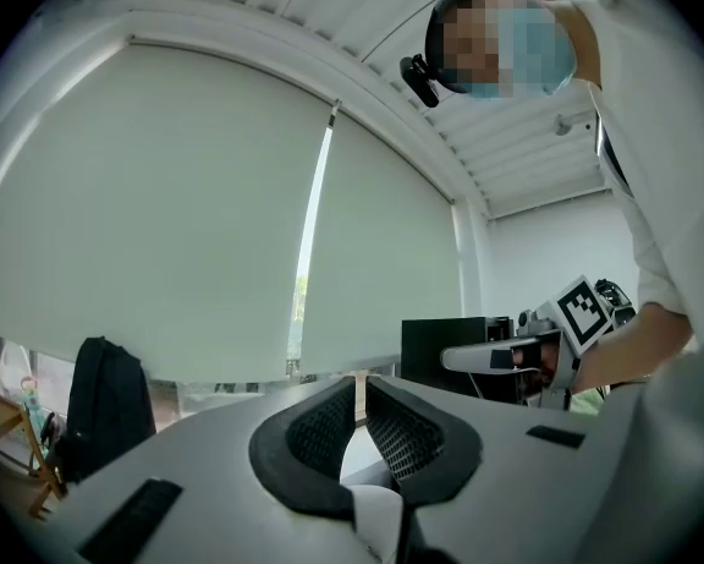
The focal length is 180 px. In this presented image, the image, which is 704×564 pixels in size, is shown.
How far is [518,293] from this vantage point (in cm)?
206.4

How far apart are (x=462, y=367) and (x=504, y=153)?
2.699m

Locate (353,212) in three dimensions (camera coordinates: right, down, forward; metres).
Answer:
(0.009, -0.413, 1.049)

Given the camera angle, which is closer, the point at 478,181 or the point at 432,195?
the point at 432,195

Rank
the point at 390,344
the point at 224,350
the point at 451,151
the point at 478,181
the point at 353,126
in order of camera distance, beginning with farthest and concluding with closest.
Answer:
the point at 478,181
the point at 451,151
the point at 353,126
the point at 390,344
the point at 224,350

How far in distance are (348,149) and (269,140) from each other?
552 millimetres

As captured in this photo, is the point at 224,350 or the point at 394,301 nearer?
the point at 224,350

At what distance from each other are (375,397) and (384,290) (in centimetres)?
102.2

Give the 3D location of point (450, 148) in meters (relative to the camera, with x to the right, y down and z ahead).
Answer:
(1.111, -1.548, 1.688)

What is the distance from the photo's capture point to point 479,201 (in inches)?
88.95

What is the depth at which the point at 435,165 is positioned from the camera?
1.671m

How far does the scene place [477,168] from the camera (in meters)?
1.870

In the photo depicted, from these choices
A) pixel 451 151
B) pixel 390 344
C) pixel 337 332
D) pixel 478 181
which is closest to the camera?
pixel 337 332

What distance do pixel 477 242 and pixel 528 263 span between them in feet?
3.486

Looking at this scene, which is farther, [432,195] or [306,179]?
[432,195]

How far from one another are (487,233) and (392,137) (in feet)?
6.960

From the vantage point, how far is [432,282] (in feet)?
4.805

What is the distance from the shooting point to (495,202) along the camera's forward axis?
2406 millimetres

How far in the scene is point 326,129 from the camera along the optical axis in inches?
40.98

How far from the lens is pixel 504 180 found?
191.6 centimetres

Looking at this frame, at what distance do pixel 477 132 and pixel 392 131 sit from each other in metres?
0.995

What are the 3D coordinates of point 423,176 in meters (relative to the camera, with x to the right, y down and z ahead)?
(0.762, -1.146, 1.756)

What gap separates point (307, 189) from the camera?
90.0 centimetres
